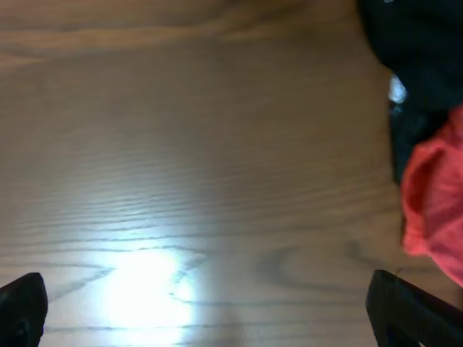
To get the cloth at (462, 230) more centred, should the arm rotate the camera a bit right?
yes

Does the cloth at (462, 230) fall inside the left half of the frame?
no

